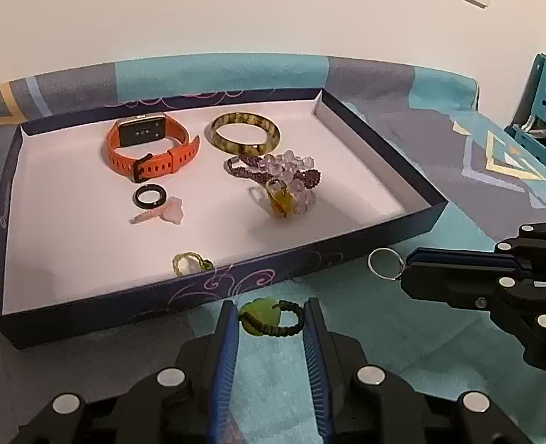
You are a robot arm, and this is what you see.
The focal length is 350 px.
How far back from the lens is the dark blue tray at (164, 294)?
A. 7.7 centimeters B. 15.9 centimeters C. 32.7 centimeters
B. 15.9 centimeters
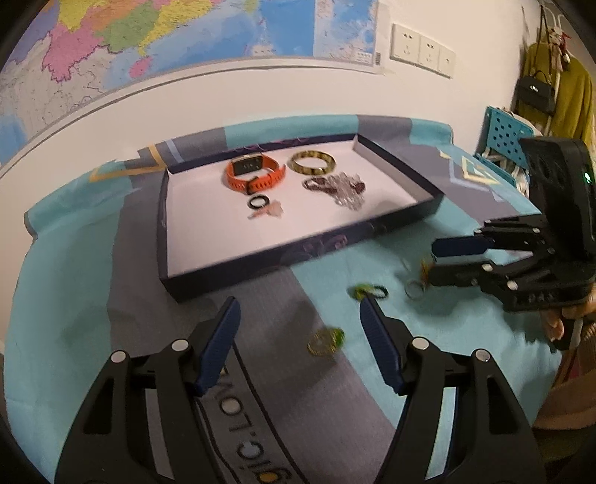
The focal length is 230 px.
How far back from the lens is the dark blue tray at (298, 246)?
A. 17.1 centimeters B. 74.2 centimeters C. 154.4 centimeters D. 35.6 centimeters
A. 17.1 centimeters
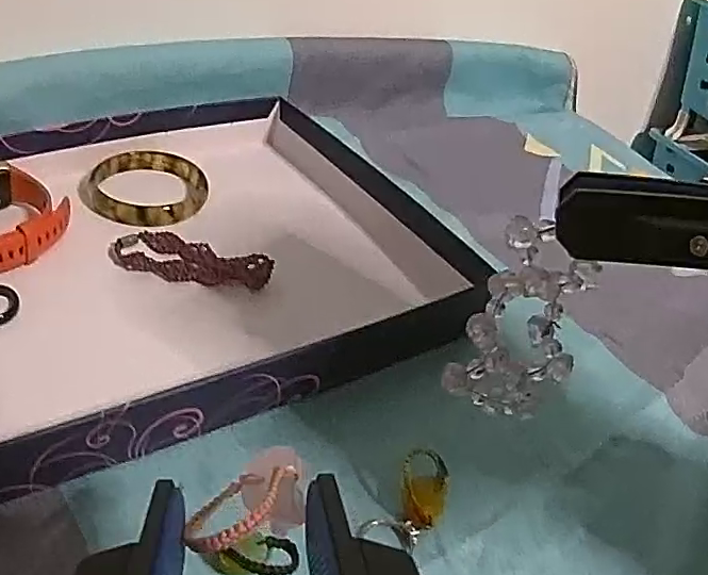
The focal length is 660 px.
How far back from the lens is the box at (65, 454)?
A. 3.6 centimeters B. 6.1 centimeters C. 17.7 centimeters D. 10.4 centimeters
C. 17.7 centimeters
